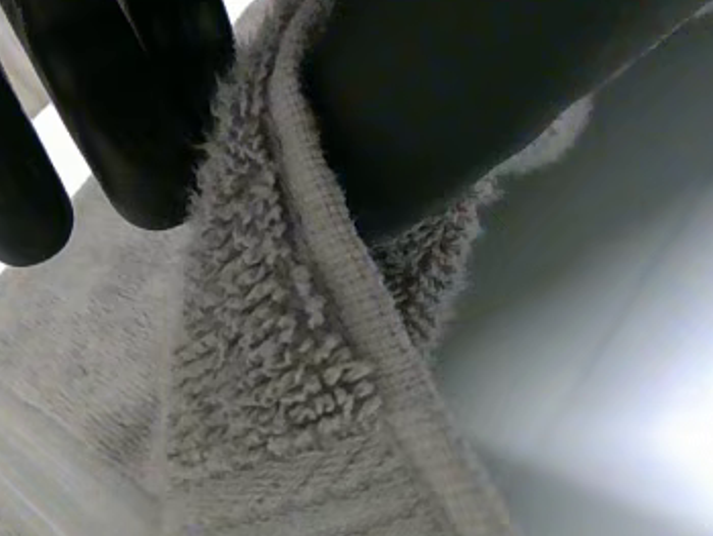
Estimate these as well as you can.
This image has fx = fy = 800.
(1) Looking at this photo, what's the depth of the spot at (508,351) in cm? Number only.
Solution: 20.2
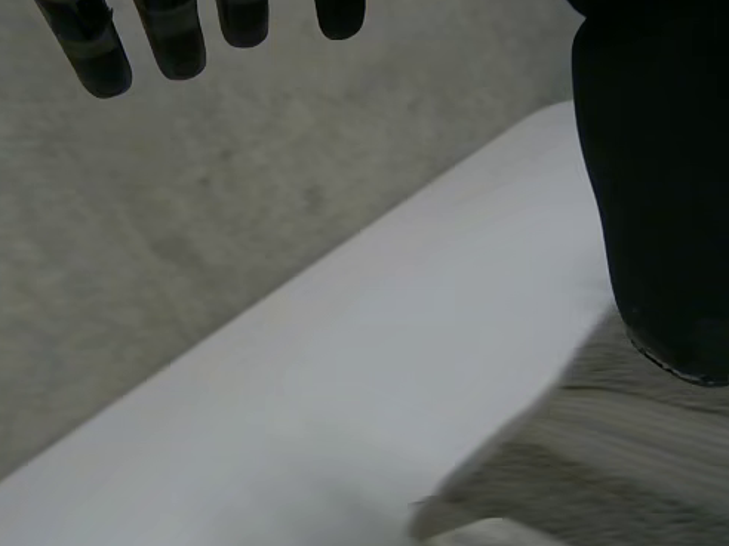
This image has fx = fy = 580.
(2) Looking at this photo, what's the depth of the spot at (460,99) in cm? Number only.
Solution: 84.8
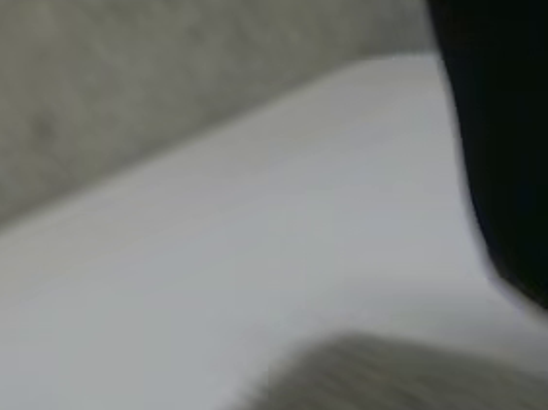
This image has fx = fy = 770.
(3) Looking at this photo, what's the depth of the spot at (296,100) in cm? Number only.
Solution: 85.7
